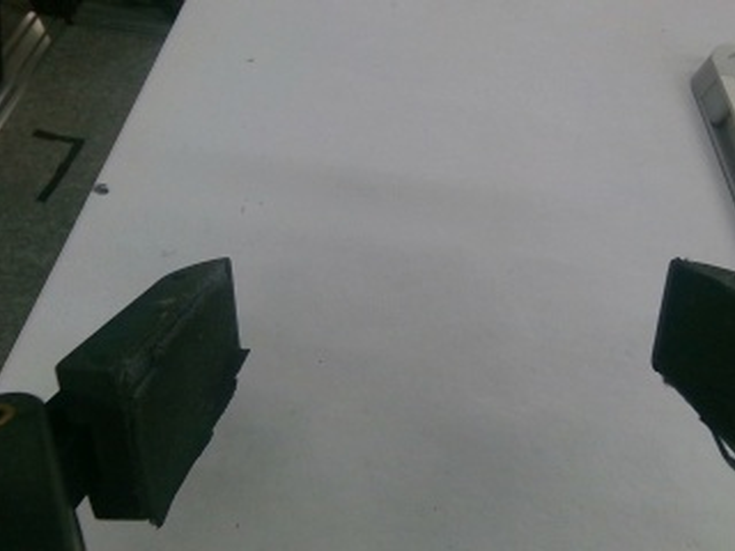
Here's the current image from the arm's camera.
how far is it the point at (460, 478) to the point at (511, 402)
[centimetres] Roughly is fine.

Around 2 centimetres.

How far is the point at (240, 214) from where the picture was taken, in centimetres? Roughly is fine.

Around 13 centimetres.

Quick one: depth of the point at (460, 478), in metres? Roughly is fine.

Around 0.11 metres.

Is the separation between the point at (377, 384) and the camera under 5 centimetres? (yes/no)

No.

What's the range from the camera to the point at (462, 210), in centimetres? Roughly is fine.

Around 14 centimetres.

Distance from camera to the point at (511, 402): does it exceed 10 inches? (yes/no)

No.

